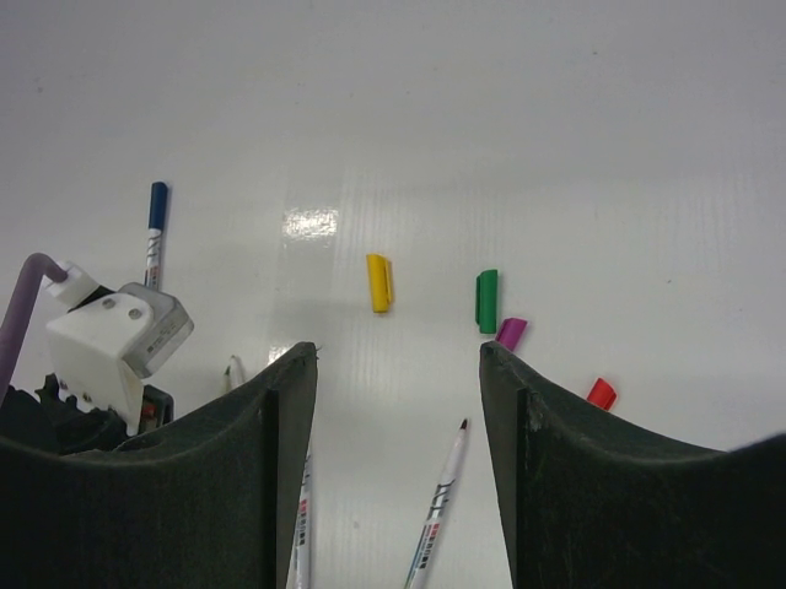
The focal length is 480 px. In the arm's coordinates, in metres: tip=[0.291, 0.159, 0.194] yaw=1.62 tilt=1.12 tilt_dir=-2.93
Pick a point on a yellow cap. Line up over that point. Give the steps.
Yellow cap: pixel (378, 282)
Where the gripper would land: (486, 376)
Offset right in the image: about -0.071 m
Offset up in the image: about 0.066 m
Image right, in the arm's axes = (cos(yaw), sin(yaw)) = (cos(1.62), sin(1.62)) = (-0.049, 0.999)
Image up, in the arm's axes = (-sin(yaw), cos(yaw)) = (-0.999, -0.049)
Move = offset right * image right + offset up * image up = -0.071 * (-0.049, 0.999) + 0.066 * (-0.999, -0.049) = (-0.062, -0.074) m
Goal = tip + move = (0.291, 0.159) + (-0.062, -0.074) = (0.229, 0.085) m
Length of the move = sqrt((-0.062)^2 + (-0.074)^2) = 0.097 m
Lined up before the move (within 0.02 m)? 0.097 >= 0.02, so no
